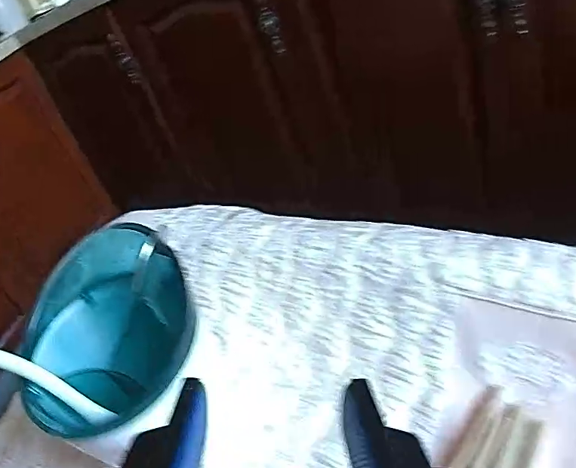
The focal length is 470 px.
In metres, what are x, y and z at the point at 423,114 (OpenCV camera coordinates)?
(0.255, -0.229, 0.839)

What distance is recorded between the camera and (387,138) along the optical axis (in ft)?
2.989

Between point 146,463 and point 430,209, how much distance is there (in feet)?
3.198

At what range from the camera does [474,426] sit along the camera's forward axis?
0.247 m

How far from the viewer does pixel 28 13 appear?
1187mm

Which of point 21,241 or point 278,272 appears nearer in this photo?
point 278,272

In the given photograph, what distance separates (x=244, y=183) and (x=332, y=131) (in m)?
0.311

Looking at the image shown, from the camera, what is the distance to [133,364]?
260 millimetres

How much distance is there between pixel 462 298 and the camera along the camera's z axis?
0.925 feet

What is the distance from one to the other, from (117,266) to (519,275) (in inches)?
9.96

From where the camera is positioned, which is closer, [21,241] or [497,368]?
[497,368]

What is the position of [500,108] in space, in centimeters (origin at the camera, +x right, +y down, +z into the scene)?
(38.0, -23.1, 75.9)

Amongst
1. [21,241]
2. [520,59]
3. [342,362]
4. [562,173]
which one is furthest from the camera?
[21,241]

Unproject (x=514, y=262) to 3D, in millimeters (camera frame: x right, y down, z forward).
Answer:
(144, 15, 273)

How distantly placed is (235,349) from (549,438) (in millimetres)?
231

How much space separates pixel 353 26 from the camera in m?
0.771

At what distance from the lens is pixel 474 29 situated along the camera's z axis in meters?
0.682

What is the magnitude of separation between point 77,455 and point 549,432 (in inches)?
13.32

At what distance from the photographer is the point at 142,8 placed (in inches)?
35.35

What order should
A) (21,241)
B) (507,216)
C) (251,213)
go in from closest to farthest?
(251,213), (507,216), (21,241)

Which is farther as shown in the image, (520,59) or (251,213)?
(520,59)

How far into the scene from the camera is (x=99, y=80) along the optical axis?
3.600 feet

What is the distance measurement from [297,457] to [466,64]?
2.312 feet
